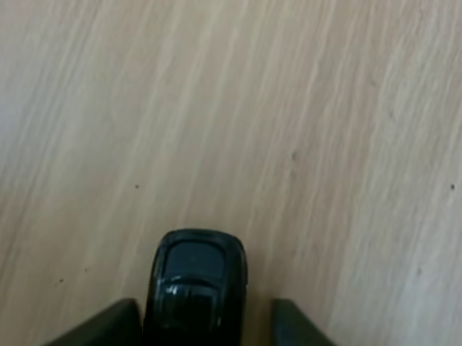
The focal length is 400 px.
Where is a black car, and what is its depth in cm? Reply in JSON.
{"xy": [191, 287], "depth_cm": 10.8}
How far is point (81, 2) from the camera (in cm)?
14.4
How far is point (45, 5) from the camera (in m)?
0.145
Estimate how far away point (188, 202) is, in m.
0.132
